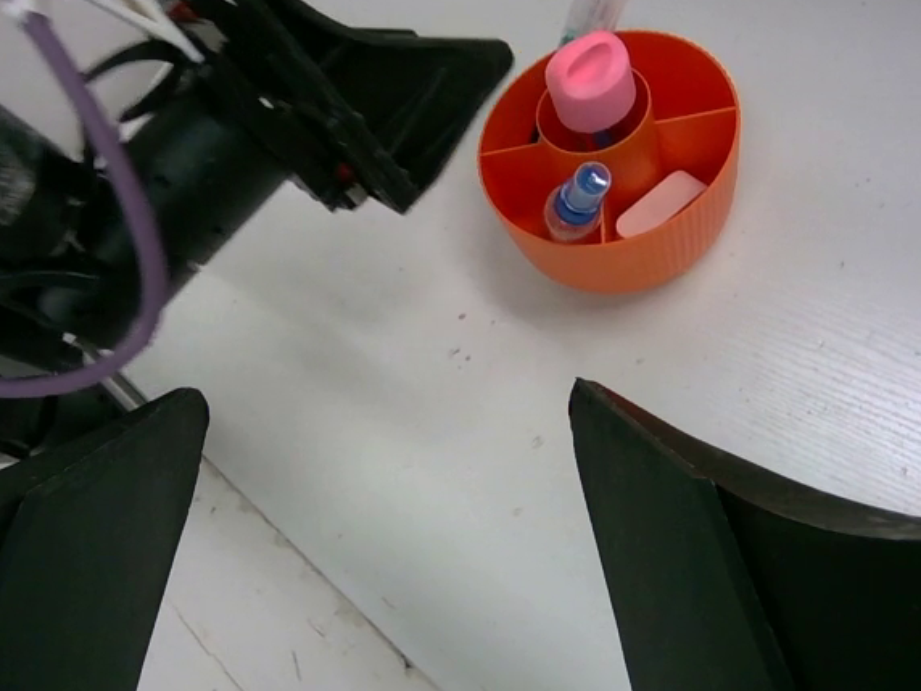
Relative to the gripper, the organizer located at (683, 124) is on the right.
Moving straight along its axis, the tool tip reaches the level of the organizer after 22 cm.
